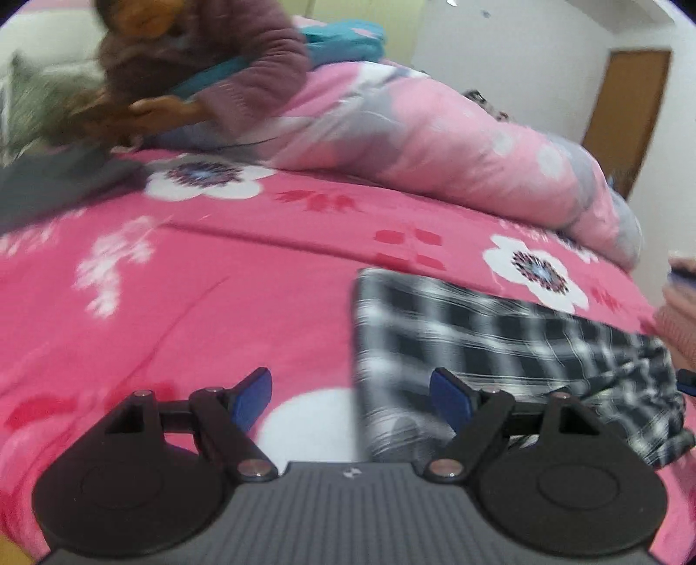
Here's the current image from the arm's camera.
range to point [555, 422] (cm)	7.0
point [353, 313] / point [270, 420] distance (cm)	13.6
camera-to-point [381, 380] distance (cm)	21.8
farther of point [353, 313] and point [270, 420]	point [353, 313]
